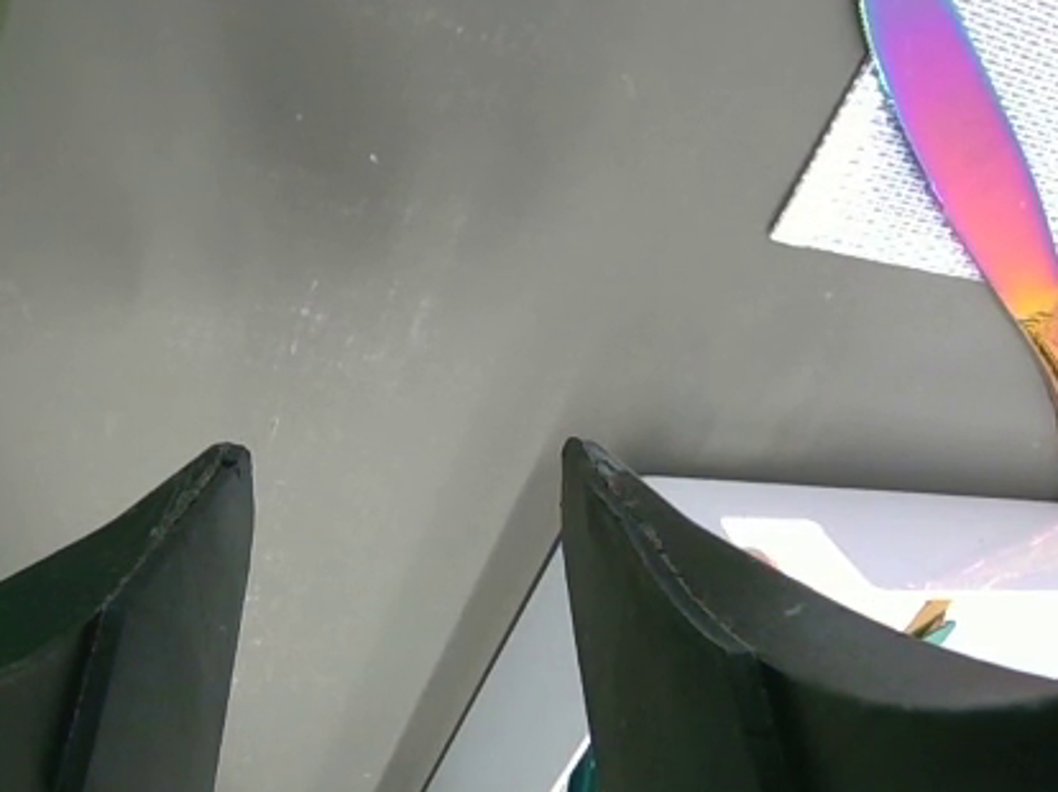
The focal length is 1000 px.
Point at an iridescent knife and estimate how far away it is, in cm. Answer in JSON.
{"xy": [936, 85], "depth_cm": 18.7}
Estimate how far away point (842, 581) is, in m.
0.227
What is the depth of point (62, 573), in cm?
9.5
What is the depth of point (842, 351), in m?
0.226
